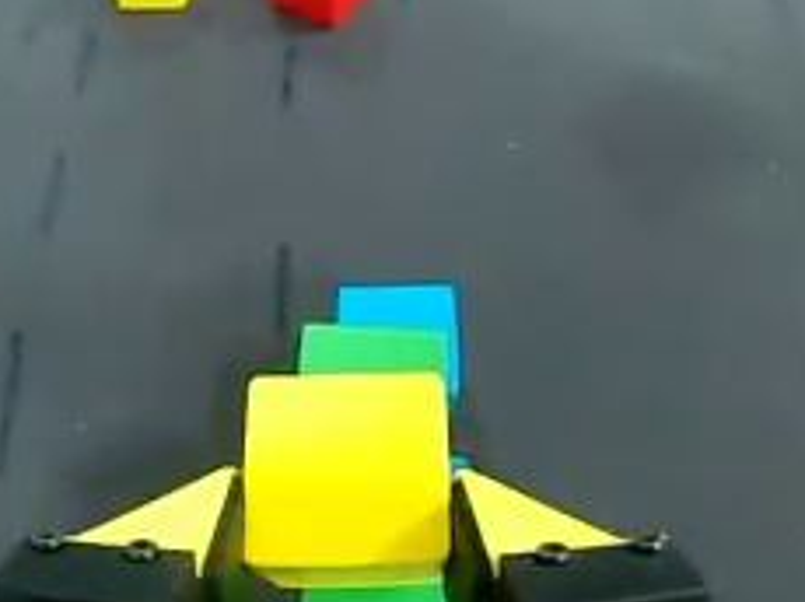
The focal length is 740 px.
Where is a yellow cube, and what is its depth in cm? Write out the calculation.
Position in the image: (348, 449)
Edges: (242, 473), (449, 469)
Span in the image = √((449 − 242)² + (473 − 469)²) = 207 px
Actual span ≈ 3.1 cm
Depth = focal length × actual span ÷ span in the image = 740 × 3.1 ÷ 207 = 11.1 cm
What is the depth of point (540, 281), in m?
0.223
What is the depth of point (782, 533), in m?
0.170
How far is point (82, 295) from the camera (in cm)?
22.5
